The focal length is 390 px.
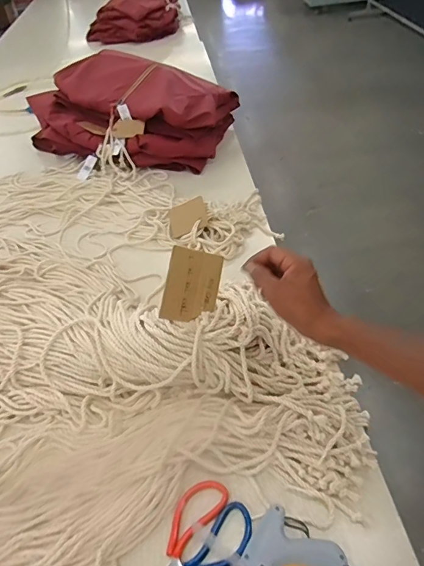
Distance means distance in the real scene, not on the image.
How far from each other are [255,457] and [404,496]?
3.147 ft

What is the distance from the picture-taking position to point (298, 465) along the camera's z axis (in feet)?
1.82

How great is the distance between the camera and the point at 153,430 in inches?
23.50

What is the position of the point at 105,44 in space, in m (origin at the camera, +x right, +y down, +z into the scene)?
(-0.557, -1.239, 2.050)

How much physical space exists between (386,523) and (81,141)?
1141 millimetres

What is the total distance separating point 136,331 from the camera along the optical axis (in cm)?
60.8

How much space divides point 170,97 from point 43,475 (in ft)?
3.13

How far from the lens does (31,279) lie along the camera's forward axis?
844mm

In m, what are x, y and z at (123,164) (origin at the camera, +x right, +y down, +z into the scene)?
(-0.254, -0.340, 1.135)

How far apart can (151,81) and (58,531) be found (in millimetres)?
1083

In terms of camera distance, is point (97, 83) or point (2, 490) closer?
point (2, 490)

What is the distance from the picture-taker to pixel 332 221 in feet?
6.95

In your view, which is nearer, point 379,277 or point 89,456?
point 89,456

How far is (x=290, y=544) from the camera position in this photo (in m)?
0.49

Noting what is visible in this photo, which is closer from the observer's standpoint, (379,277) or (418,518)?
(418,518)

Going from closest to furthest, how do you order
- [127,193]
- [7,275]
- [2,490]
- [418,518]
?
[2,490]
[7,275]
[127,193]
[418,518]

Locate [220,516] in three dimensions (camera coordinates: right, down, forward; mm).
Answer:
(12, 304, 513)

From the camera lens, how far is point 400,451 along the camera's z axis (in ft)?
4.33

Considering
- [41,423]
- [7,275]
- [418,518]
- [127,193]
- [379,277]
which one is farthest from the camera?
[379,277]

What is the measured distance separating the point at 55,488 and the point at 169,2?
7.828 ft

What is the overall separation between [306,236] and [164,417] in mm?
1775

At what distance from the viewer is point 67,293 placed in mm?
797

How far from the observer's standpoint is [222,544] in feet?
1.65
